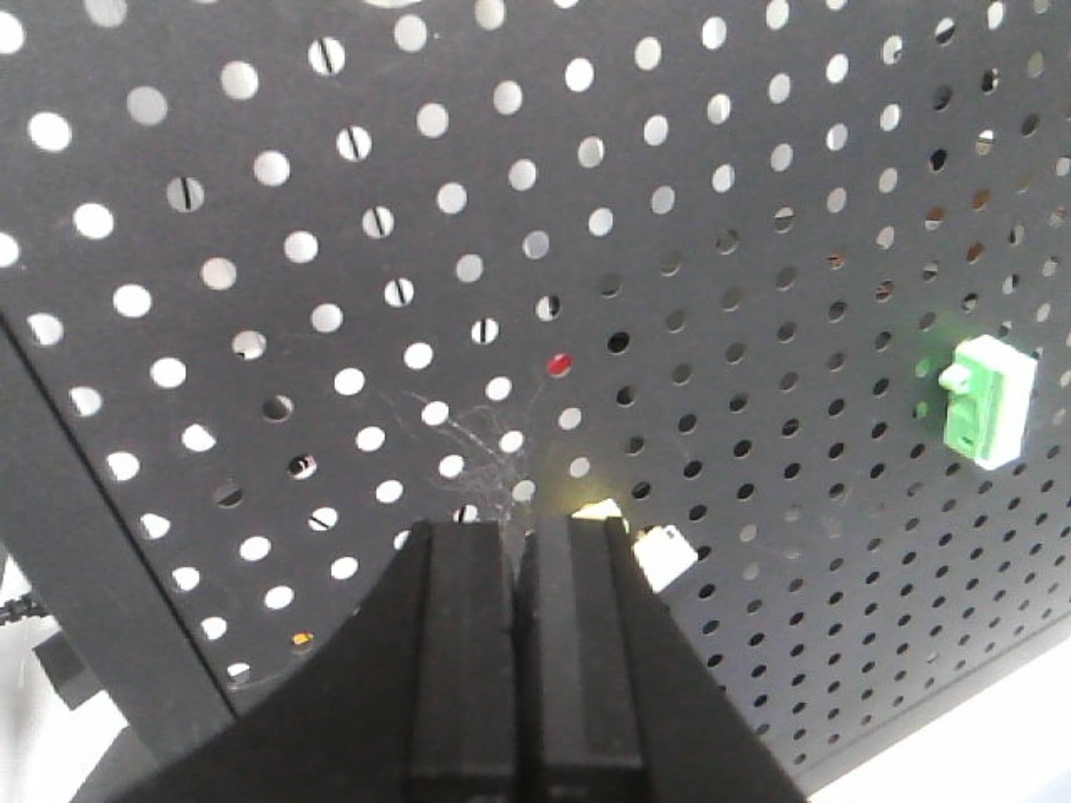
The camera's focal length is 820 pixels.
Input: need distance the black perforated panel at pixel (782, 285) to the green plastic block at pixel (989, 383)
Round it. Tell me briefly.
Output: My estimate is 3 inches.
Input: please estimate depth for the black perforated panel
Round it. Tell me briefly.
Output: About 8 inches from the camera.
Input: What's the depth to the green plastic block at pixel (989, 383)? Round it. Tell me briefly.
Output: Roughly 9 inches.
